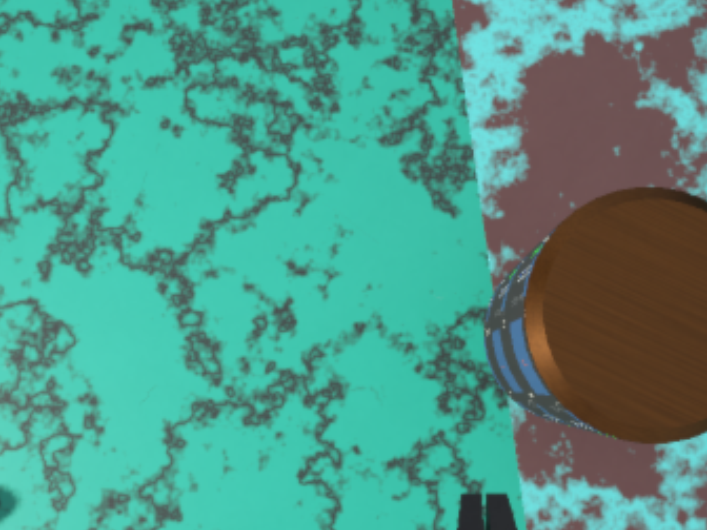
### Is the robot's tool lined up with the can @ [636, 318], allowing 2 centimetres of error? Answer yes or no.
no

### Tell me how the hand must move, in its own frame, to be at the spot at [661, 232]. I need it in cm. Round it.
5 to the right / 2 up / 9 forward

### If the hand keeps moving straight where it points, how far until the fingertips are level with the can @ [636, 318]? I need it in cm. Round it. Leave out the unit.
7

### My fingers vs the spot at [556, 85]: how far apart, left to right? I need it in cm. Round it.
4 to the right

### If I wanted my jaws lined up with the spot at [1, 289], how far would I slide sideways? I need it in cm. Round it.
17 to the left

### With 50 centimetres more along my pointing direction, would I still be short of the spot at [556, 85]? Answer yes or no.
no

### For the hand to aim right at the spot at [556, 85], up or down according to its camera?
up

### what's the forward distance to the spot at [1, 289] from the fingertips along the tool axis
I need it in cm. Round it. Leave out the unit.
18

